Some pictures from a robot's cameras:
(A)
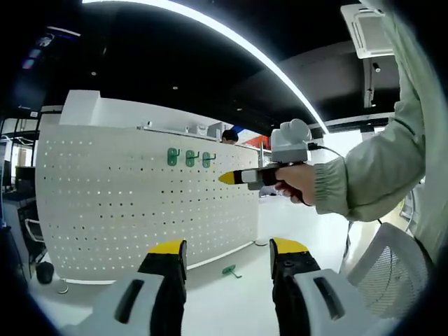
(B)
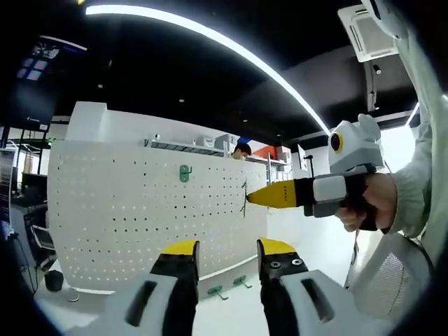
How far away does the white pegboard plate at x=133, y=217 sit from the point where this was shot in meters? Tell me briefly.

0.27 meters or so.

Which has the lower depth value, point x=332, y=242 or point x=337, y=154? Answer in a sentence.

Point x=337, y=154 is nearer.

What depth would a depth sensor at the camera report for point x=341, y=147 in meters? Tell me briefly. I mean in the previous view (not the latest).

4.15 meters or so.

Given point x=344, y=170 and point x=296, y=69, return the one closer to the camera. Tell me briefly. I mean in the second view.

Going with point x=344, y=170.

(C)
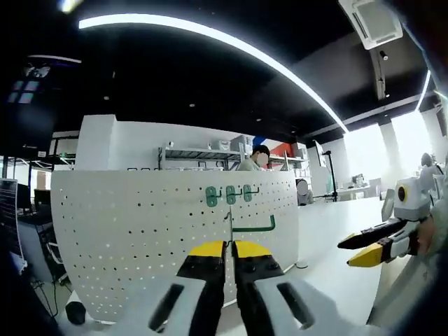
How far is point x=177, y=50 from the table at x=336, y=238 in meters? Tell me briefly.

Roughly 2.54 meters.

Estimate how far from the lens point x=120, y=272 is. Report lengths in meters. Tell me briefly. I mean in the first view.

Roughly 0.22 meters.

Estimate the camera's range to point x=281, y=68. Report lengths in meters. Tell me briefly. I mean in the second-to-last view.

Estimated at 1.96 meters.

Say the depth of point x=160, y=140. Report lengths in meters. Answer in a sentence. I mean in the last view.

I'd estimate 2.66 meters.

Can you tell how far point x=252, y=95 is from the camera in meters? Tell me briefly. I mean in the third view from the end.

2.95 meters, roughly.

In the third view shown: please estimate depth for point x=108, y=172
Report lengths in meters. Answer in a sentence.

The camera is 0.21 meters from point x=108, y=172.

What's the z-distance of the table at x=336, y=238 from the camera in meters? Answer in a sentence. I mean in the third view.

The table at x=336, y=238 sits about 0.56 meters away.

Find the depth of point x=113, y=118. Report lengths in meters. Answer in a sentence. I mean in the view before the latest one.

That's 2.13 meters.

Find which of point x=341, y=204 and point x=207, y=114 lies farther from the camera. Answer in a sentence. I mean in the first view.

My answer is point x=207, y=114.

